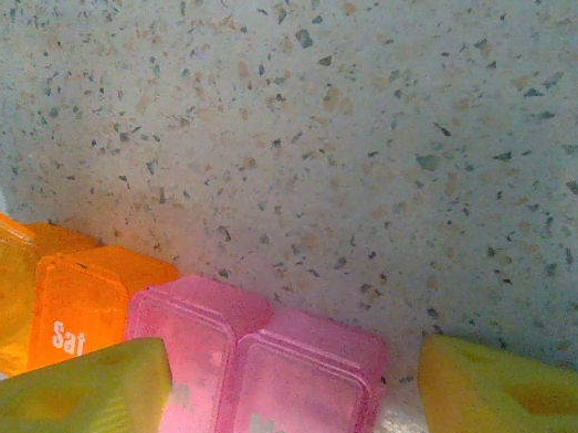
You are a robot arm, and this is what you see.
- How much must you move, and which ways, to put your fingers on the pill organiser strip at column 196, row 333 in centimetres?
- Left 2.0cm / up 0.6cm / forward 0.1cm.
